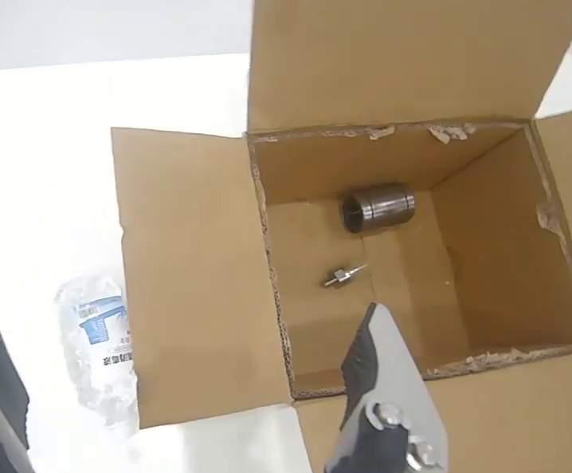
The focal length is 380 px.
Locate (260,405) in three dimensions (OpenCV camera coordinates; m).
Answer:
(-0.017, 0.124, 0.273)

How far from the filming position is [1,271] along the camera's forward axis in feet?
1.268

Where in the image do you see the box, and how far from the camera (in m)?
[419,269], 0.554 m

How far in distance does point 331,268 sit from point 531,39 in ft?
0.947

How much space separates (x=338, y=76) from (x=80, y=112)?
33.8cm

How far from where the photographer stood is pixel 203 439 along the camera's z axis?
0.407 metres

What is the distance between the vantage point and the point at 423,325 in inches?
20.88

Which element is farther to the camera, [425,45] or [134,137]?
[425,45]

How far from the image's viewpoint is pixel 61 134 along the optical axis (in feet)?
1.521

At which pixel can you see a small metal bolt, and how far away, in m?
(344, 275), 0.495 m

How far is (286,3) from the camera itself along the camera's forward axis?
0.996 feet

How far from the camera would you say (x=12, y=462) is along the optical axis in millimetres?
62

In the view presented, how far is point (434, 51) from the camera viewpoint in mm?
374

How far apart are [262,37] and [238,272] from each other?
0.590 feet

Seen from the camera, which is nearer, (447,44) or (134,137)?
(134,137)

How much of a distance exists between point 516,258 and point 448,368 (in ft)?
0.646

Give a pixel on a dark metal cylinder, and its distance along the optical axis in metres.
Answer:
(378, 210), 0.503 metres

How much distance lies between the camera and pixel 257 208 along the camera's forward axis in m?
0.333

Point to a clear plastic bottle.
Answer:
(96, 350)

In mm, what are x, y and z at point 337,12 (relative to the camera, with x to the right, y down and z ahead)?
(37, -167, 321)

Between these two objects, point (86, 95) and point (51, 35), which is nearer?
point (86, 95)
